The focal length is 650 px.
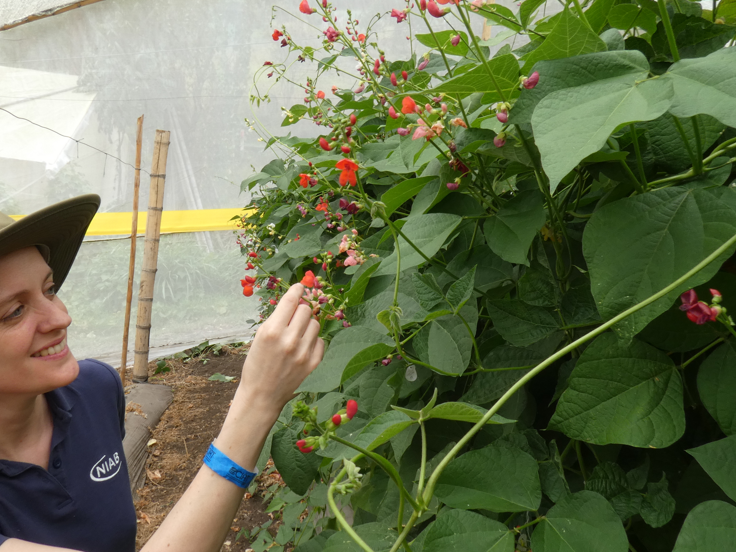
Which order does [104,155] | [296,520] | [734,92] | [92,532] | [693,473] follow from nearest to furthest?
[734,92]
[693,473]
[92,532]
[296,520]
[104,155]

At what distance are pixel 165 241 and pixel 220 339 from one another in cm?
125

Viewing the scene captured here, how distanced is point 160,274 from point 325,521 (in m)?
5.74

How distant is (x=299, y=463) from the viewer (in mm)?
906

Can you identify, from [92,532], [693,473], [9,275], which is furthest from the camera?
[92,532]

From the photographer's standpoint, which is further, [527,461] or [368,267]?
[368,267]

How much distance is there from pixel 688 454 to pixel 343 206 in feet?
2.51

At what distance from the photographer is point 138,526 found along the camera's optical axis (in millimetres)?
3403

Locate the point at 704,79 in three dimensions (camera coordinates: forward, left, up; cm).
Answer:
(43, -22, 13)

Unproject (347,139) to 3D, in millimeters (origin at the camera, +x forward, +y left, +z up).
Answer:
(1002, 32, 212)

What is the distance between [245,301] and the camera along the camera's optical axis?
24.3ft

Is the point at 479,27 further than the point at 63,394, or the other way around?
the point at 479,27

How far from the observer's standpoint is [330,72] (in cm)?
733

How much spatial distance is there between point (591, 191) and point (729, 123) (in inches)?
11.5

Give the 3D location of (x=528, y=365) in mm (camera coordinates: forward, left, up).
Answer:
(653, -157, -87)

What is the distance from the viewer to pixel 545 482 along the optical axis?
60 centimetres

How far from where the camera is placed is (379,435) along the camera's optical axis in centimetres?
49

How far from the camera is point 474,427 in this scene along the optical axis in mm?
520

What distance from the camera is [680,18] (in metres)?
0.63

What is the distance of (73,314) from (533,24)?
6.31 m

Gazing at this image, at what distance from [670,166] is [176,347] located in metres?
6.76

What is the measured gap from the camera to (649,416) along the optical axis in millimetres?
507

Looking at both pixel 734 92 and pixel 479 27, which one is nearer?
pixel 734 92
